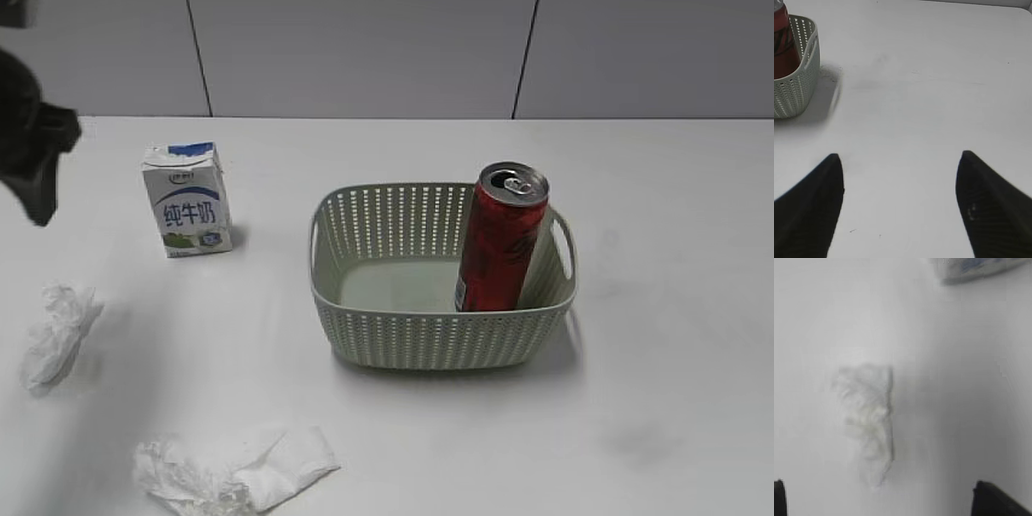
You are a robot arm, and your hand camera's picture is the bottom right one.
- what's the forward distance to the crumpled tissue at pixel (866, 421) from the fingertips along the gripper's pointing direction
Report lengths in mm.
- 140 mm
